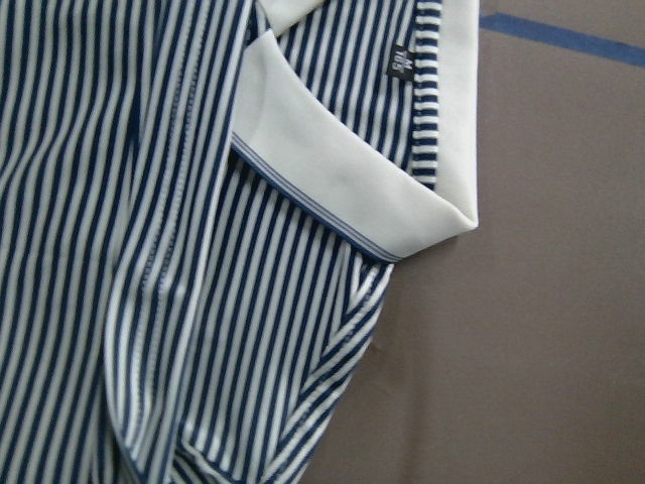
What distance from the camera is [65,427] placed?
0.19m

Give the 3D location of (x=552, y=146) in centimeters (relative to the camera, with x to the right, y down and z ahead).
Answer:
(11.0, -4.5, 22.4)

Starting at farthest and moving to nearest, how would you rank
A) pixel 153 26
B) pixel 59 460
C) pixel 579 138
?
pixel 579 138
pixel 153 26
pixel 59 460

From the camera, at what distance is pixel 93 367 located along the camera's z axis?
0.19 metres

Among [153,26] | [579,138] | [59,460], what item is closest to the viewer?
[59,460]

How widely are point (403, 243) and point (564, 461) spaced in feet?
0.41

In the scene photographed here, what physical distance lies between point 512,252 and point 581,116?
0.251ft

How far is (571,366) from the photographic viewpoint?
0.711 feet

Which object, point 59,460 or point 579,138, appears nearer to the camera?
point 59,460

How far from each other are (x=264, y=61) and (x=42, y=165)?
105mm

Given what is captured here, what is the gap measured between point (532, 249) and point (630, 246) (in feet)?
0.16

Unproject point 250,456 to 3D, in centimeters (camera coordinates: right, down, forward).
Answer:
(-3.1, 9.1, 19.6)

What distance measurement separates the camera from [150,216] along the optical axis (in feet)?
0.65

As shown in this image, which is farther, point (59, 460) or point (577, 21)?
point (577, 21)

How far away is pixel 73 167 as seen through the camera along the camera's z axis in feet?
0.65

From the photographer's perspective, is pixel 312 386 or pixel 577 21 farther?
pixel 577 21

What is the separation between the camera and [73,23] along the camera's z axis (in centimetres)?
20.4

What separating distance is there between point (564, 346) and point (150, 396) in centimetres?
18.6

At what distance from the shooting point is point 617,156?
22.7 cm

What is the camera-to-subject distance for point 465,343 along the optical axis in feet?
0.70

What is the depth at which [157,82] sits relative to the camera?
0.665ft

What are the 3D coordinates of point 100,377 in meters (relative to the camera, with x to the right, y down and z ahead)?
(-0.092, 0.056, 0.191)
